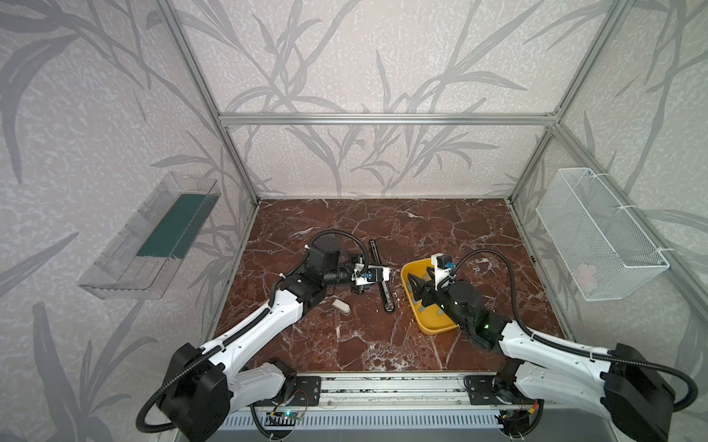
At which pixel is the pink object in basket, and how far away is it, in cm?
(585, 272), 75.0 cm
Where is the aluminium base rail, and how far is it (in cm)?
(298, 390), 74.7 cm
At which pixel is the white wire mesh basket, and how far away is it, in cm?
(597, 256), 79.9 cm
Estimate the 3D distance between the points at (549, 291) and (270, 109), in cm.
120.1
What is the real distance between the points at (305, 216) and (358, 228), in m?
0.239
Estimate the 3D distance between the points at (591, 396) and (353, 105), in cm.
97.4
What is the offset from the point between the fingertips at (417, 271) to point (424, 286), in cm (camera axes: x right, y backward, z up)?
0.2, 9.0, -2.2
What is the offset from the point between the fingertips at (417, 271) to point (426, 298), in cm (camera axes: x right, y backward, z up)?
0.7, 9.5, -5.4
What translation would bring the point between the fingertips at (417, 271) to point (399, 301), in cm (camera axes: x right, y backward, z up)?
-4.4, -11.9, -12.3
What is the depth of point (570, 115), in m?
0.931
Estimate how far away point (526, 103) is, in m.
0.950
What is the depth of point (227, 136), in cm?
99.7
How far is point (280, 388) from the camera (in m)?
0.637
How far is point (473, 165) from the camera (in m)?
1.164
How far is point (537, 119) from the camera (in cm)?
96.7
